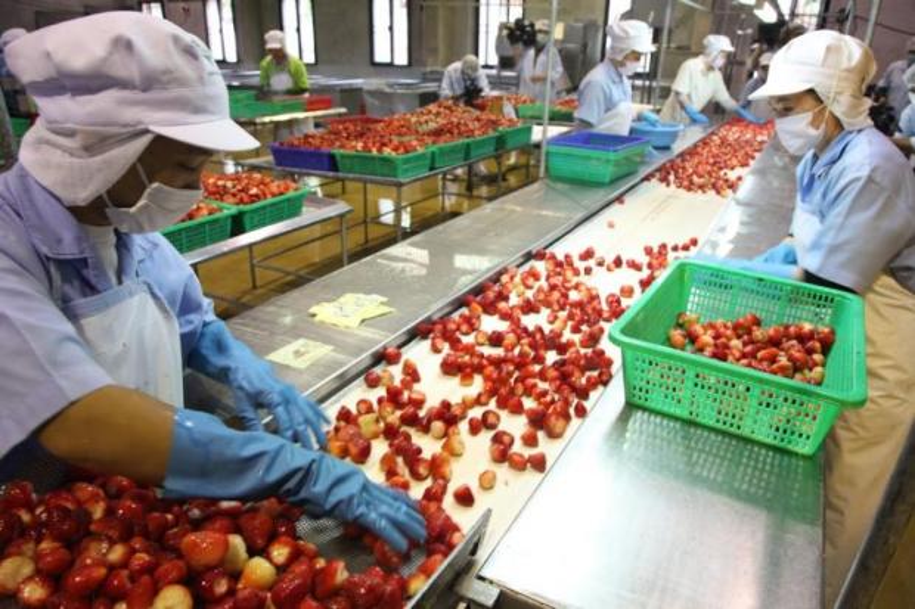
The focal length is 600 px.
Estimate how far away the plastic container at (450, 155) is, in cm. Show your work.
Endpoints: (431, 158), (466, 151)
True size ~ 31.7 cm
Apparent size = sqrt((466 - 431)**2 + (158 - 151)**2) = 36 px
Depth = focal length * true size / apparent size = 600 * 31.7 / 36 = 528.3 cm
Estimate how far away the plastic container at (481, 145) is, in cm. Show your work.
Endpoints: (465, 151), (497, 143)
True size ~ 31.8 cm
Apparent size = sqrt((497 - 465)**2 + (151 - 143)**2) = 33 px
Depth = focal length * true size / apparent size = 600 * 31.8 / 33 = 578.2 cm
